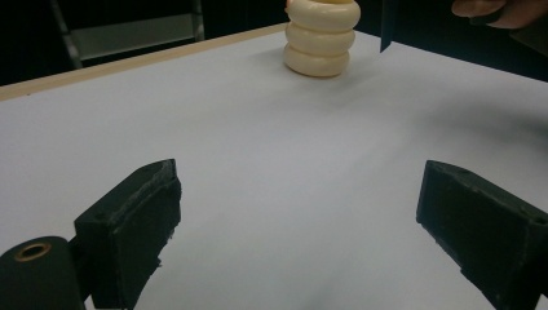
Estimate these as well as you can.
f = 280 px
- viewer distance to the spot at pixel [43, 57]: 1315 millimeters
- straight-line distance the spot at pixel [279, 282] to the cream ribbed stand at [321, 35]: 320 millimeters
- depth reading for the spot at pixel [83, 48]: 1450 millimeters
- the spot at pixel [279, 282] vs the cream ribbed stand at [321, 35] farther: the cream ribbed stand at [321, 35]
